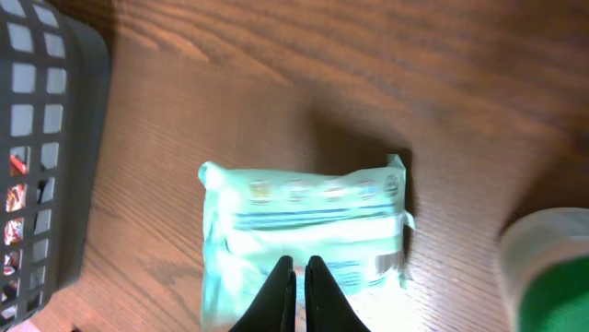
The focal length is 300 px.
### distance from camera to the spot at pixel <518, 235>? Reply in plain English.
In camera coordinates, the spot at pixel <518, 235> has a depth of 5.9 inches.

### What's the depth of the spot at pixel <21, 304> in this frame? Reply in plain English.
Judging by eye, the spot at pixel <21, 304> is 12.0 inches from the camera.

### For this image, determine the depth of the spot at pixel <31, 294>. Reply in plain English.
The camera's distance to the spot at pixel <31, 294> comes out to 12.2 inches.

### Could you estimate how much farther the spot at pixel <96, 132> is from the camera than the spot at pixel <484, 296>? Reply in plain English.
The depth gap between the spot at pixel <484, 296> and the farther spot at pixel <96, 132> is 4.9 inches.

